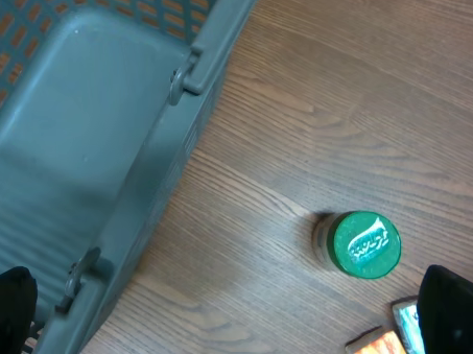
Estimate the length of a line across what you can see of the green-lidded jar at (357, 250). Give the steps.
Real span ≈ 6.2 cm
Opposite edges: (357, 211), (357, 277)
Apparent span = 277 - 211 = 66 px
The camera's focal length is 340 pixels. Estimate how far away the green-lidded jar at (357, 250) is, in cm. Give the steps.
Distance from the camera = focal length × real span / apparent span = 340 × 6.2 / 66 = 31.9 cm
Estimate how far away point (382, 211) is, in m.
0.413
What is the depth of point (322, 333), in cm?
39.0
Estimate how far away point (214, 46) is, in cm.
15.4
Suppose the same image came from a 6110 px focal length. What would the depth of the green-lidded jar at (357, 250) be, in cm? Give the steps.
Distance from the camera = focal length × real span / apparent span = 6110 × 6.2 / 66 = 574.0 cm
